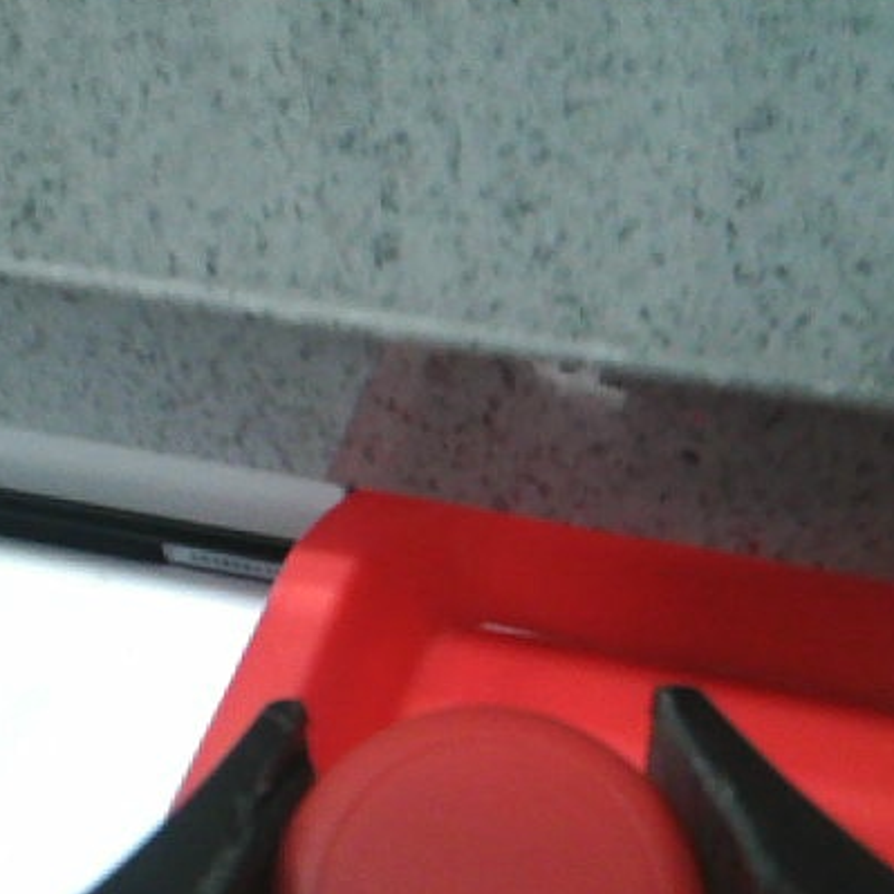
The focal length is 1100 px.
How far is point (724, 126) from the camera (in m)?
0.182
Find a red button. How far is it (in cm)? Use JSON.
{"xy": [491, 883], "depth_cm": 8.7}
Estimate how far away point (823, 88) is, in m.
0.189
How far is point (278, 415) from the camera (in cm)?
17.5
